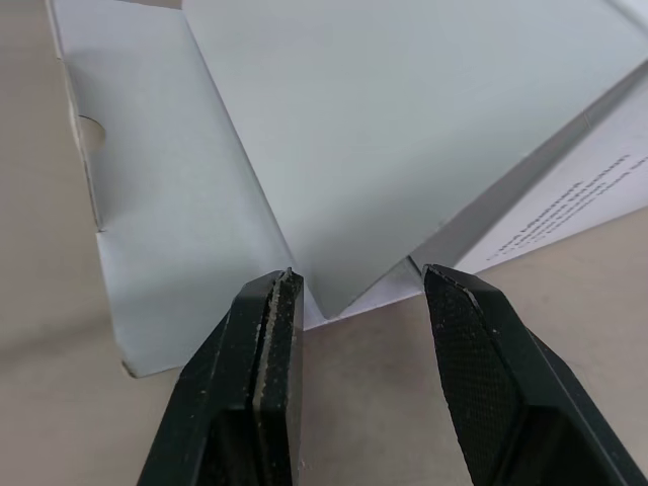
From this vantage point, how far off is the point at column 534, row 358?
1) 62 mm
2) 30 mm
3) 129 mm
1) 62 mm
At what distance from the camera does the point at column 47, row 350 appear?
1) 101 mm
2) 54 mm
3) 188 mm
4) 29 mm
1) 101 mm
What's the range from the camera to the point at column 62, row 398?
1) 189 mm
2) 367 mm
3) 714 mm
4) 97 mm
4) 97 mm
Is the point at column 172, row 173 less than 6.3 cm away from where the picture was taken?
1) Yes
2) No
2) No
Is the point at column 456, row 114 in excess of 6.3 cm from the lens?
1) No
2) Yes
2) Yes
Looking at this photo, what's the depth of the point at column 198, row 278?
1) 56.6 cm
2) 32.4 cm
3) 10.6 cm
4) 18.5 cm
3) 10.6 cm
